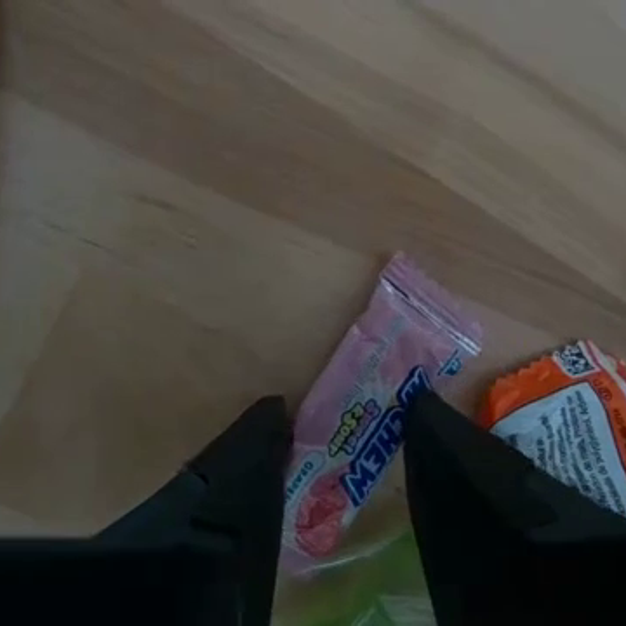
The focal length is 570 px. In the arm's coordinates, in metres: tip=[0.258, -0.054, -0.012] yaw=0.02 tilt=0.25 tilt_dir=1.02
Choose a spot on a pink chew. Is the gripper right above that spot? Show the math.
Pink chew: pixel (369, 418)
Where the gripper would land: (330, 410)
Gap right in the image ≈ 0.008 m
Gap up in the image ≈ -0.002 m
Image right, in the arm's axes = (cos(yaw), sin(yaw)) = (cos(0.02), sin(0.02)) = (1.000, 0.020)
Image up, in the arm's axes = (-sin(yaw), cos(yaw)) = (-0.020, 1.000)
Move = gap right × image right + gap up × image up = 0.008 × (1.000, 0.020) + (-0.002) × (-0.020, 1.000) = (0.008, -0.002) m
Target = tip + move = (0.258, -0.054) + (0.008, -0.002) = (0.266, -0.056) m
Length of the move = √(0.008² + (-0.002)²) = 0.008 m
Lined up (within 0.02 m)? 0.008 < 0.02, so yes
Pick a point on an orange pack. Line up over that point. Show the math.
Orange pack: pixel (586, 442)
Where the gripper would land: (330, 410)
Gap right in the image ≈ 0.049 m
Gap up in the image ≈ -0.006 m
Image right, in the arm's axes = (cos(yaw), sin(yaw)) = (cos(0.02), sin(0.02)) = (1.000, 0.020)
Image up, in the arm's axes = (-sin(yaw), cos(yaw)) = (-0.020, 1.000)
Move = gap right × image right + gap up × image up = 0.049 × (1.000, 0.020) + (-0.006) × (-0.020, 1.000) = (0.049, -0.005) m
Target = tip + move = (0.258, -0.054) + (0.049, -0.005) = (0.307, -0.059) m
Length of the move = √(0.049² + (-0.005)²) = 0.049 m
Lined up before moving (within 0.02 m)? 0.049 ≥ 0.02, so no
